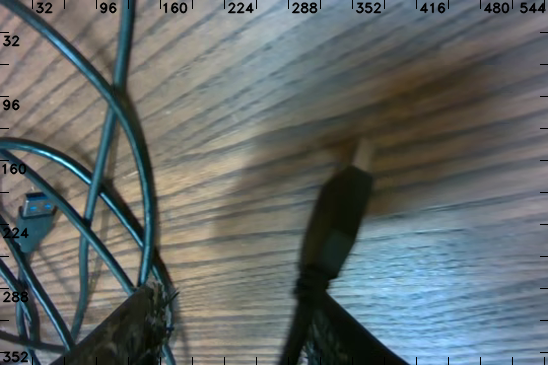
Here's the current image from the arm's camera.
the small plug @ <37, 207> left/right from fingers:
left: 10 centimetres
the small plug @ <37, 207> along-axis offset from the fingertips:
6 centimetres
